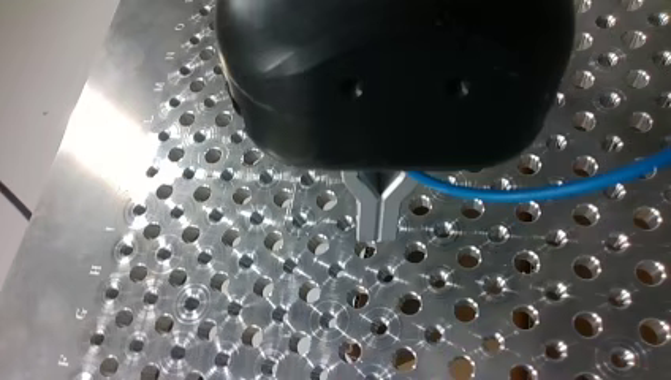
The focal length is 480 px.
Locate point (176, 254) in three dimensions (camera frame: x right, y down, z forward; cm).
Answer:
(-7.3, 2.2, 21.3)

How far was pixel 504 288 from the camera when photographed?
174 mm

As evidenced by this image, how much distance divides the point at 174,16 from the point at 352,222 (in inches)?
6.53

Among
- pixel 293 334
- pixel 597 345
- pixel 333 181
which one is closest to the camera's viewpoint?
pixel 597 345

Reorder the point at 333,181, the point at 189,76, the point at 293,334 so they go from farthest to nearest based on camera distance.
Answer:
the point at 189,76, the point at 333,181, the point at 293,334

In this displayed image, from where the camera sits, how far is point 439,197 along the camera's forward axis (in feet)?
0.635

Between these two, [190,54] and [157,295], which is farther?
[190,54]

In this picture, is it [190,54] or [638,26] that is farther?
[190,54]

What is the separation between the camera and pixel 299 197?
0.685 ft

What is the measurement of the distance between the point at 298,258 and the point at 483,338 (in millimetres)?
78

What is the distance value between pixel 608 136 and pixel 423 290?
0.093m

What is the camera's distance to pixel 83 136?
25.3 centimetres

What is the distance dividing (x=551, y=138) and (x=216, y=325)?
0.154 meters

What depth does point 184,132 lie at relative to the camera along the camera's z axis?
237 mm

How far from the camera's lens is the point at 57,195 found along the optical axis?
24.2 cm

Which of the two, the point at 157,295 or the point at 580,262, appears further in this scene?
the point at 157,295

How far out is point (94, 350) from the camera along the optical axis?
0.204 m

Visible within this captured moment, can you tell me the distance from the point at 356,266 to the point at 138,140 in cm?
13.3

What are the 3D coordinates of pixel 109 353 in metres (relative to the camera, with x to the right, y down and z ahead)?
(-0.096, 0.062, 0.201)

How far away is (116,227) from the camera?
0.226m

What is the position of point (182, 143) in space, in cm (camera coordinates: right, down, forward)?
(-7.7, -3.0, 23.5)

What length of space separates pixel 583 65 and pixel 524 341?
0.115 metres

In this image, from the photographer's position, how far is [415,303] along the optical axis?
0.182 meters
